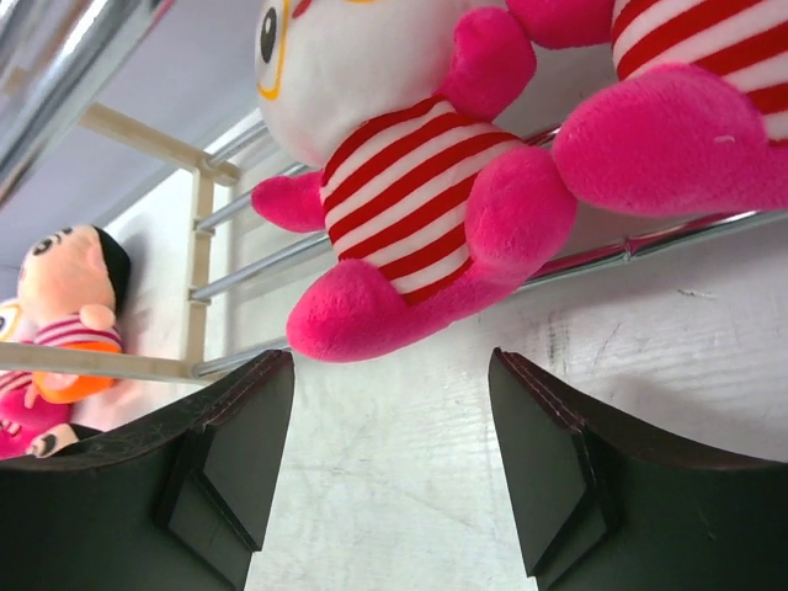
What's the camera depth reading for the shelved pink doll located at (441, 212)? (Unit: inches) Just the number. 6.4
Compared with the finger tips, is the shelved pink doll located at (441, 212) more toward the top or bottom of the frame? top
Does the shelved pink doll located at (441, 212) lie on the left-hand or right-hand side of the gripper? right
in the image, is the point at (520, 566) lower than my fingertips yes
